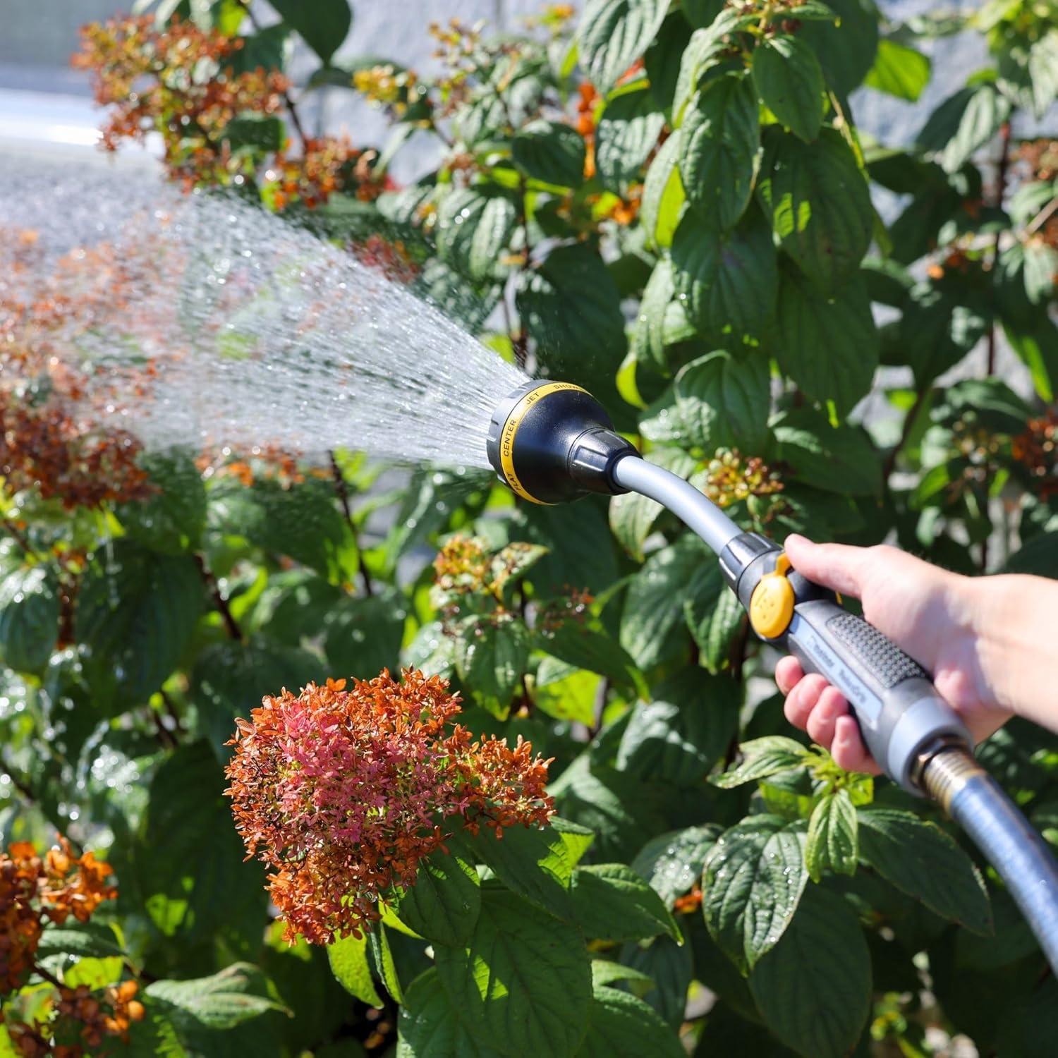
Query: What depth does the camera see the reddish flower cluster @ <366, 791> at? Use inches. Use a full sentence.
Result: Looking through the camera, the reddish flower cluster @ <366, 791> is about 36.1 inches away.
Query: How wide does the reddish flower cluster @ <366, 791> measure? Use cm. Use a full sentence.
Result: Width-wise, the reddish flower cluster @ <366, 791> comes in at 14.5 centimetres.
